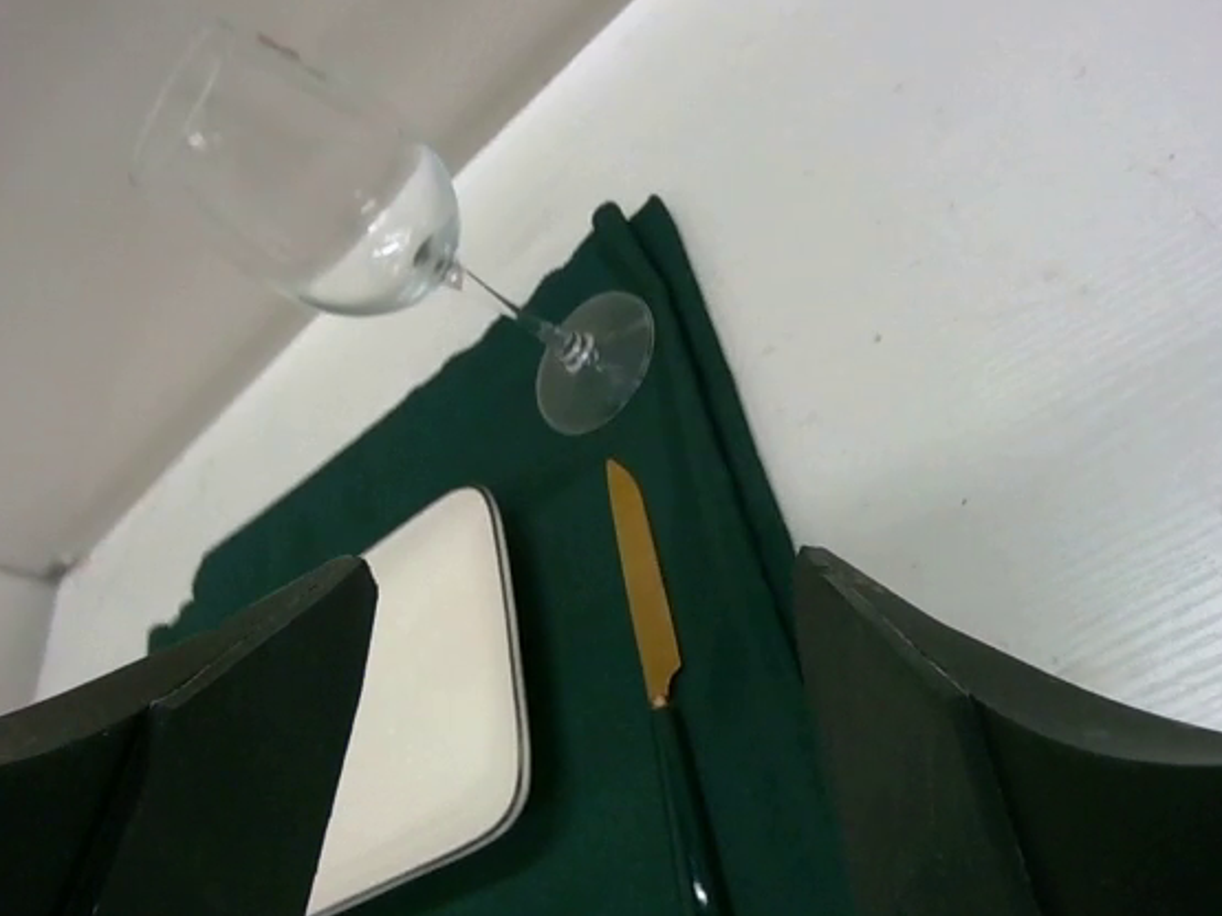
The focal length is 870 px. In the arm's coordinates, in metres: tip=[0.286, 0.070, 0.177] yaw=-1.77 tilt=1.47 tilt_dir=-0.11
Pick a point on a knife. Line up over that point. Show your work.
Knife: pixel (692, 851)
Going straight down, the gripper lands at: (950, 736)
Error right in the image ≈ -0.085 m
Error up in the image ≈ -0.022 m
Image right, in the arm's axes = (cos(yaw), sin(yaw)) = (cos(-1.77), sin(-1.77)) = (-0.198, -0.980)
Image up, in the arm's axes = (-sin(yaw), cos(yaw)) = (0.980, -0.198)
Move = error right × image right + error up × image up = -0.085 × (-0.198, -0.980) + (-0.022) × (0.980, -0.198) = (-0.005, 0.088) m
Goal = tip + move = (0.286, 0.070) + (-0.005, 0.088) = (0.281, 0.158) m
Length of the move = √((-0.005)² + 0.088²) = 0.088 m
Lined up to begin with (within 0.02 m)? 0.088 ≥ 0.02, so no
